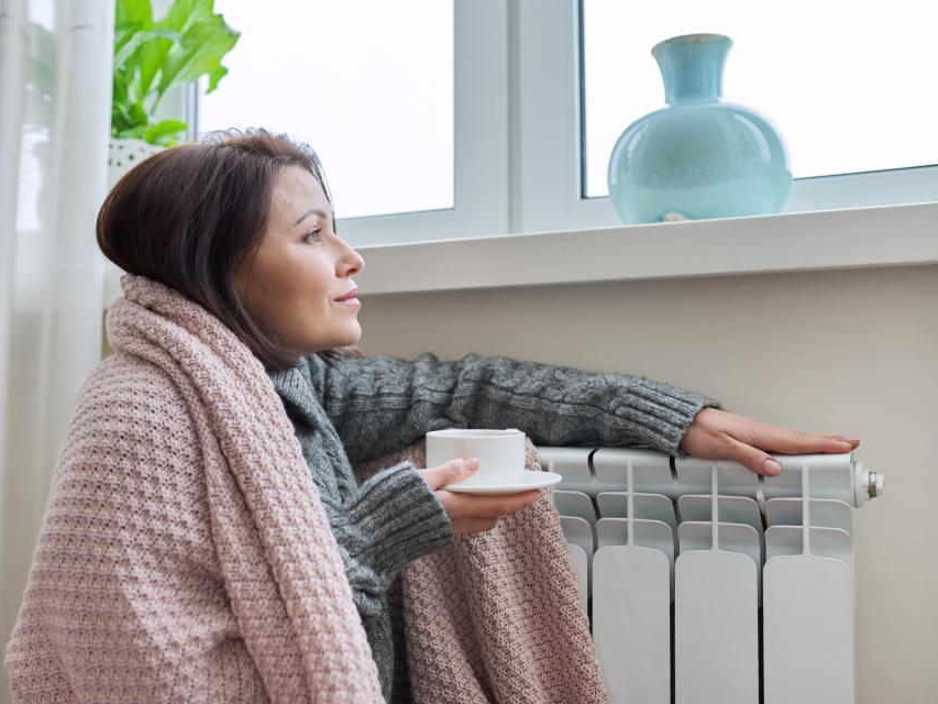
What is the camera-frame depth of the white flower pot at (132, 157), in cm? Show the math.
Opposite edges: (109, 186), (162, 147)
Actual span across the line of sight ≈ 10.5 cm
Apparent span = √((162 − 109)² + (186 − 147)²) = 66 px
Focal length ≈ 840 px
Distance from the camera = focal length × actual span ÷ apparent span = 840 × 10.5 ÷ 66 = 133.6 cm
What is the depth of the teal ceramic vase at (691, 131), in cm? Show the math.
Opposite edges: (699, 33), (699, 219)
Actual span across the line of sight ≈ 23.2 cm
Apparent span = 219 − 33 = 186 px
Distance from the camera = focal length × actual span ÷ apparent span = 840 × 23.2 ÷ 186 = 104.8 cm
